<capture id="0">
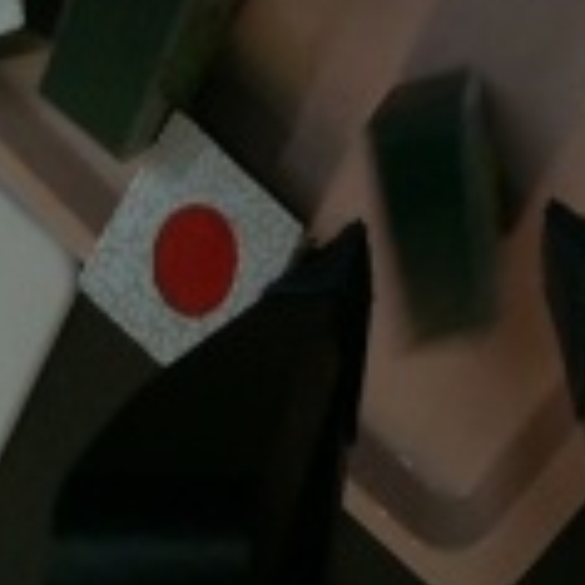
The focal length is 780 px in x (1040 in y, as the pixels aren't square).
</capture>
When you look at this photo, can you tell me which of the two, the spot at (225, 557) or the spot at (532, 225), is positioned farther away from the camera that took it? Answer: The spot at (532, 225).
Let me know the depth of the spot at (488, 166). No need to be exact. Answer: About 7 inches.
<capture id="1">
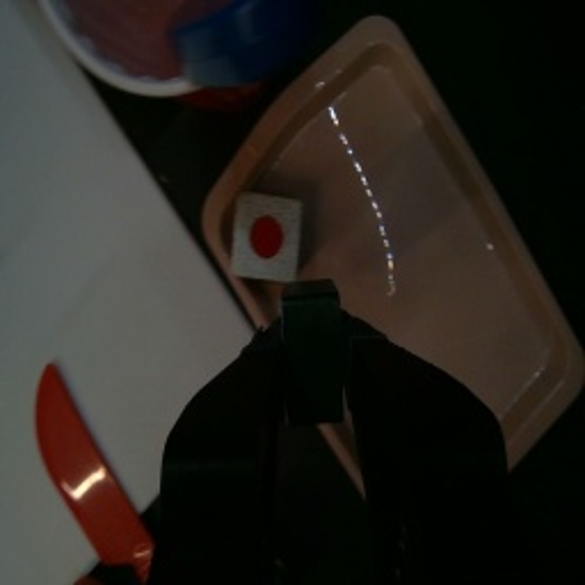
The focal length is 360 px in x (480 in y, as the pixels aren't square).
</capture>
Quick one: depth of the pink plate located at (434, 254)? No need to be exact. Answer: About 9 inches.
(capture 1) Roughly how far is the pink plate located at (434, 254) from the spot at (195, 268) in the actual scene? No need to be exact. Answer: About 6 inches.
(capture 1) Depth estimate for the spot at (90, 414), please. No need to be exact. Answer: About 9 inches.
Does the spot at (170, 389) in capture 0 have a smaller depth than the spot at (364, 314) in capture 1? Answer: Yes.
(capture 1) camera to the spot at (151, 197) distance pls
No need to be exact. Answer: About 9 inches.
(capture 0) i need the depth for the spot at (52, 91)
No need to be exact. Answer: About 6 inches.
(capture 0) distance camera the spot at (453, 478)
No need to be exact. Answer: About 8 inches.
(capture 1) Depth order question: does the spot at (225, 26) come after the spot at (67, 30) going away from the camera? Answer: No.
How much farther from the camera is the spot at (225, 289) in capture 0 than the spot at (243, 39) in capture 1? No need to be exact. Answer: 4 inches.
